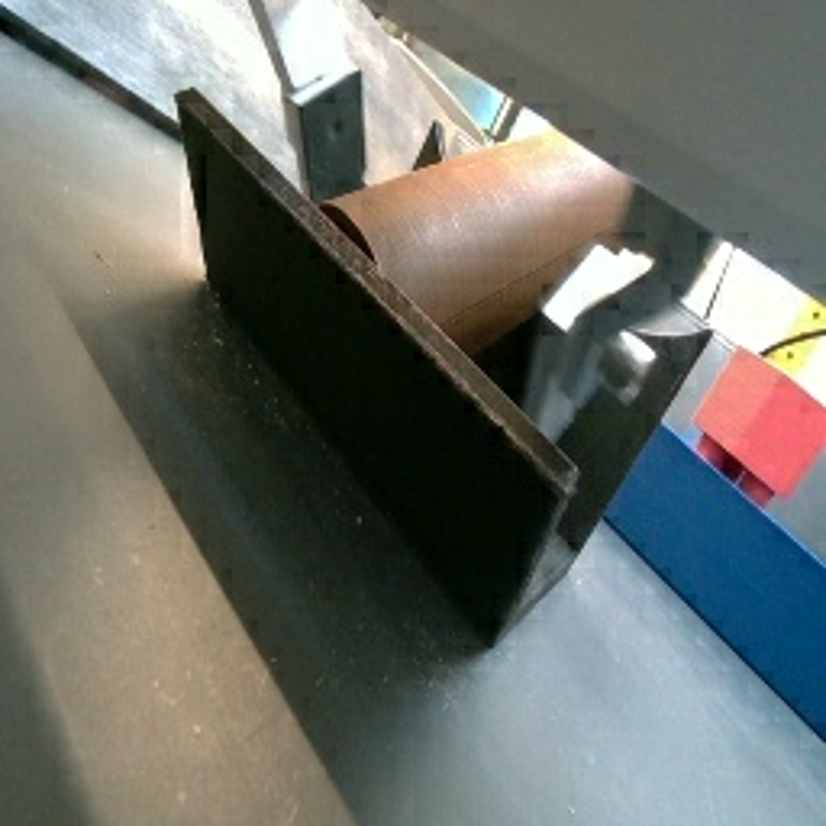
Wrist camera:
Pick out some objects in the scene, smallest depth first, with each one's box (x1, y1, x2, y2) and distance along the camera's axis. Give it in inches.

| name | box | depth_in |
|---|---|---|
| brown cylinder | [323, 129, 636, 355] | 4.7 |
| blue metal beam | [607, 426, 826, 739] | 9.7 |
| red plastic block | [694, 348, 826, 503] | 10.3 |

